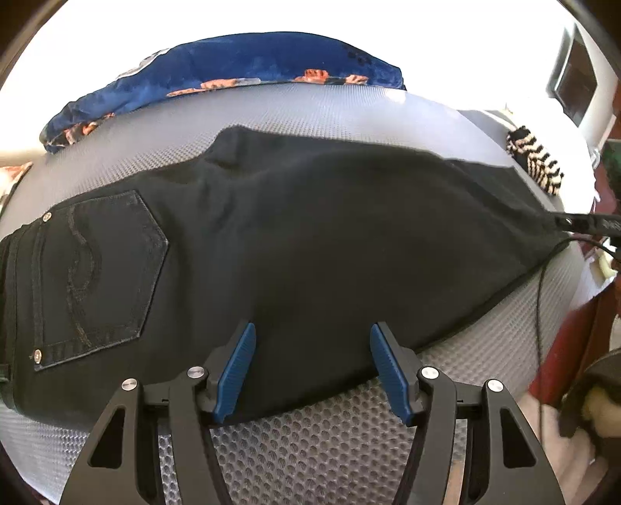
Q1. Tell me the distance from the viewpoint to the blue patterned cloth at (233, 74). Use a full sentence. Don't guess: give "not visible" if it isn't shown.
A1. Measured from the camera, the blue patterned cloth at (233, 74) is 31 cm away.

